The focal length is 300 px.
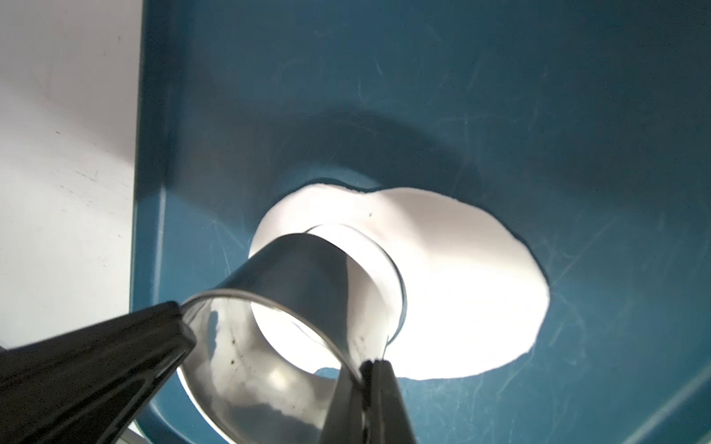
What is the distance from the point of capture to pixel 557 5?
0.090 meters

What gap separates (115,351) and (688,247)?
0.184 m

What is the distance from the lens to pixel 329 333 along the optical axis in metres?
0.084

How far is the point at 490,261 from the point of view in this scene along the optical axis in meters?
0.121

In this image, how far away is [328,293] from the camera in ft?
0.311

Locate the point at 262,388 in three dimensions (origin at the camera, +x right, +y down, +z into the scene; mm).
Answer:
(-37, 61, 125)

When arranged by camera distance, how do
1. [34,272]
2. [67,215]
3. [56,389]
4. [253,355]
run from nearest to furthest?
[56,389] < [253,355] < [67,215] < [34,272]

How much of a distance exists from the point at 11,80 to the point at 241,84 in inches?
6.47

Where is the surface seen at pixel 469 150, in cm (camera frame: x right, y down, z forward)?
(4.4, -2.6, 11.2)

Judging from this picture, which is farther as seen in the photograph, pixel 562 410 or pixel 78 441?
pixel 562 410

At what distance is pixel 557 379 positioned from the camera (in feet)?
0.431

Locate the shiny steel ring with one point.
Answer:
(305,274)

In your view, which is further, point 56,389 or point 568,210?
point 568,210

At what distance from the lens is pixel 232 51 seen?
0.130 metres

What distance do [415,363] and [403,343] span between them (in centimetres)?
1.2

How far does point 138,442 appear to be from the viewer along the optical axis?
11.31 inches

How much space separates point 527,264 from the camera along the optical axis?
116 mm

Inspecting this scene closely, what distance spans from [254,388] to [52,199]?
198 mm
